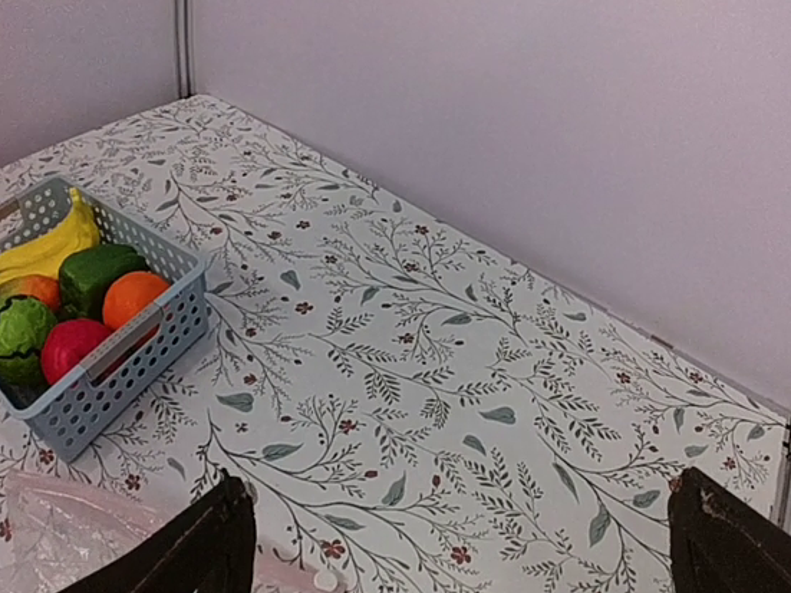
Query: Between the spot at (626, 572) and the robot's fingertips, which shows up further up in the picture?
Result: The robot's fingertips.
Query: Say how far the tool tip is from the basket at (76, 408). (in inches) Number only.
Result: 13.3
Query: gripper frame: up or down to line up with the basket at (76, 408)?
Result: down
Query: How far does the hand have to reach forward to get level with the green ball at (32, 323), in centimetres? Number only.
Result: 18.9
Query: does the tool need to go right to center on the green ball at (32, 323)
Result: No.
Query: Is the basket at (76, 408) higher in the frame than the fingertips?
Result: Yes.
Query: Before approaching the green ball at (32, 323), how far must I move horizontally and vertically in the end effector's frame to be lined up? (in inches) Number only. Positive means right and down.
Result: -14.1, 3.7
